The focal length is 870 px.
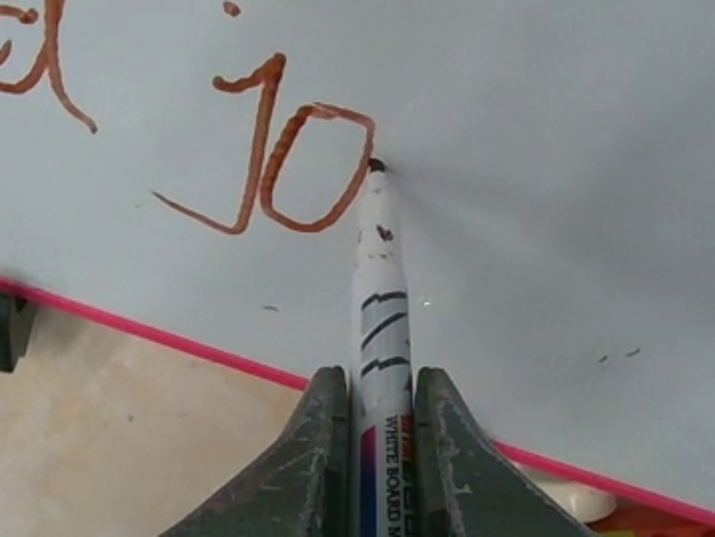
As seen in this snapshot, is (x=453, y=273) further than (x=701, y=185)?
Yes

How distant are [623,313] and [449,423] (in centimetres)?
9.9

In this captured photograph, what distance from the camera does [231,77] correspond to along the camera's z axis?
18.1 centimetres

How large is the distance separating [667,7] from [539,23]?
0.071 ft

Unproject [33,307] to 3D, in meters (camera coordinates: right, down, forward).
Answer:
(-0.101, 0.012, 0.277)

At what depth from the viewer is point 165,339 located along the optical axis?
0.878ft

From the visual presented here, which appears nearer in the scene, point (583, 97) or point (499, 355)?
point (583, 97)

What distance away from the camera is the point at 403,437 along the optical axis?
4.66 inches

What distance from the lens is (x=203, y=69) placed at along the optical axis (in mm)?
182

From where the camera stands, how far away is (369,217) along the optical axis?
0.549 ft

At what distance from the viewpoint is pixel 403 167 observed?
0.185m

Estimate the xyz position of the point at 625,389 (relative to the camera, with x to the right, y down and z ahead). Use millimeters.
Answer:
(68, 31, 216)

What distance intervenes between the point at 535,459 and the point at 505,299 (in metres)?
0.068

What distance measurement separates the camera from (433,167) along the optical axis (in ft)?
0.597

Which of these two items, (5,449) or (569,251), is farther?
(5,449)

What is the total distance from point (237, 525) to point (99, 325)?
0.227 meters

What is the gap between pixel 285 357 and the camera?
9.97 inches

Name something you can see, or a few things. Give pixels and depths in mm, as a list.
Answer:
- white whiteboard marker (383,303): 149 mm
